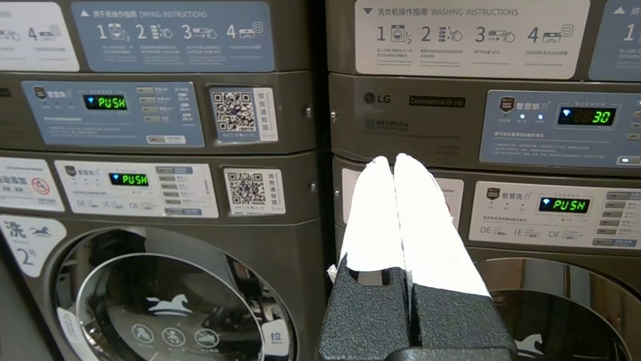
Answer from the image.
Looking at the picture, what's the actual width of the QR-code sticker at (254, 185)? About 9.7 centimeters
